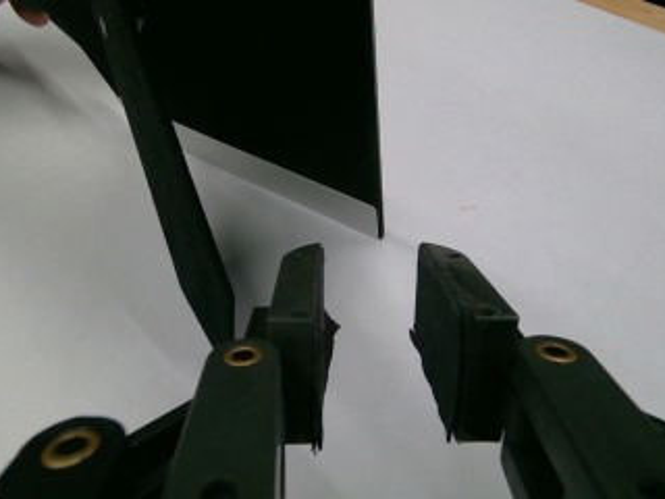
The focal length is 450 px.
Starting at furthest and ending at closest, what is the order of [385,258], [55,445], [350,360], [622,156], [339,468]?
1. [622,156]
2. [385,258]
3. [350,360]
4. [339,468]
5. [55,445]

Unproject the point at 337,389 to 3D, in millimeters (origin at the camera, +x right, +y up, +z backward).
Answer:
(2, -52, -169)

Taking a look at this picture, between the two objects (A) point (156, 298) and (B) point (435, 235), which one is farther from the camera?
(B) point (435, 235)

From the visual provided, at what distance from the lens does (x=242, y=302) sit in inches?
7.51

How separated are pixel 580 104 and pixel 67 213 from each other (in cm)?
29.9

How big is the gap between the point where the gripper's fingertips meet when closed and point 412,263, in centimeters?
9.6

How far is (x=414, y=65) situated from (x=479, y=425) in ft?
0.900

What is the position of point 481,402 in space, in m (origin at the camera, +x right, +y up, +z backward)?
(0.025, -0.026, -0.076)

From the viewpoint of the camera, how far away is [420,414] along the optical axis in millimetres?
165

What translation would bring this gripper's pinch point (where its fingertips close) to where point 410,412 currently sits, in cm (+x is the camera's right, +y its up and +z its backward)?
(2.0, -5.3, -5.3)

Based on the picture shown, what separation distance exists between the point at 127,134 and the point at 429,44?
211 millimetres

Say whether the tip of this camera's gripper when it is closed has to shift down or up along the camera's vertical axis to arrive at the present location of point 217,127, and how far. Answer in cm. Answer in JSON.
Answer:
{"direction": "up", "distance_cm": 6.6}

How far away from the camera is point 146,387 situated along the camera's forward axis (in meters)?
0.168

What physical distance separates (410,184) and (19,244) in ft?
0.624

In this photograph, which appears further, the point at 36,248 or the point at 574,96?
the point at 574,96

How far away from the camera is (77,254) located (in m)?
0.205

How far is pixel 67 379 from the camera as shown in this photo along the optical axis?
0.170 metres

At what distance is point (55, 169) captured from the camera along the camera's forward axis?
9.40 inches

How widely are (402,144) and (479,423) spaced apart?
19.7 cm

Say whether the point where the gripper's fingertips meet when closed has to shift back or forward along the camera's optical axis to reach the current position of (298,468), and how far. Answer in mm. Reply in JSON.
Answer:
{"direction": "forward", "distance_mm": 41}

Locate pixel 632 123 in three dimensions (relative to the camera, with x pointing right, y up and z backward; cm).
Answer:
(18.0, 7.5, -26.9)

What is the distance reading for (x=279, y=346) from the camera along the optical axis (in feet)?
0.243

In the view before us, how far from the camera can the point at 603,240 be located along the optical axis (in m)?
0.214

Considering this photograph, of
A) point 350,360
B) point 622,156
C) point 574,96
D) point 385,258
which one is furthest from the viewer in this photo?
point 574,96

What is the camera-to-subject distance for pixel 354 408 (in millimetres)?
165

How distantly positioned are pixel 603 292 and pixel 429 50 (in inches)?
7.97

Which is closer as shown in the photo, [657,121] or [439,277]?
[439,277]
